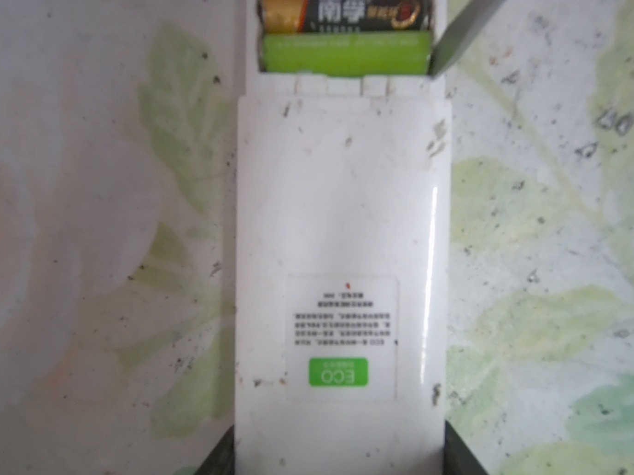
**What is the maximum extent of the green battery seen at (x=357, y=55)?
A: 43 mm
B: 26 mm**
A

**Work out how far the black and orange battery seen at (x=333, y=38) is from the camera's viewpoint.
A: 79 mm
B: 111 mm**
A

